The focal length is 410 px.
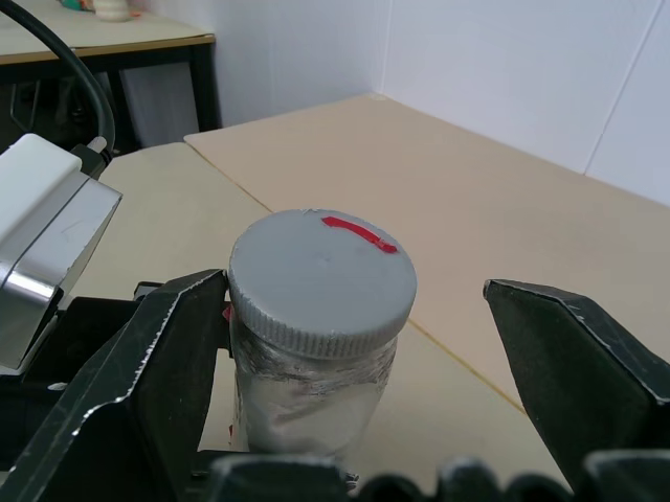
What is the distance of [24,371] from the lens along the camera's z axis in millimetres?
105

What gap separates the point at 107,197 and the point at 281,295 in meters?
0.06

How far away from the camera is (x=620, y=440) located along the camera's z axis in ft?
0.20

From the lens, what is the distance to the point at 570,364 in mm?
71

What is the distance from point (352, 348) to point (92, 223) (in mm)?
70

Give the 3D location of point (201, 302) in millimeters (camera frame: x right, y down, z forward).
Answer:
(-24, 10, 76)

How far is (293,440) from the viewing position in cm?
10.2

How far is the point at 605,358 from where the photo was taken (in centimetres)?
6.3

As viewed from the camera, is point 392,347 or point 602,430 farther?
point 392,347

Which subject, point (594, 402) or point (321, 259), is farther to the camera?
point (321, 259)

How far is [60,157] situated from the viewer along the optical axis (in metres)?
0.10

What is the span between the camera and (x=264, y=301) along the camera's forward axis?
8.3 cm

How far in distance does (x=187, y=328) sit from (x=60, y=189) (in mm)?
56

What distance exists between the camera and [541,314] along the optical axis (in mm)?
79

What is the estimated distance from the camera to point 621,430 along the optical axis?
61mm

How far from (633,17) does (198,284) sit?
26.15 inches

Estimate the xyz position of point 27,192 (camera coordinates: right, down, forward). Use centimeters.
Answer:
(-6.8, -1.3, 9.2)

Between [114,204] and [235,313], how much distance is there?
45 millimetres

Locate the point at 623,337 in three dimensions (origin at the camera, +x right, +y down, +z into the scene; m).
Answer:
(0.048, 0.015, 0.066)

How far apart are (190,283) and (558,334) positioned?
0.07 m
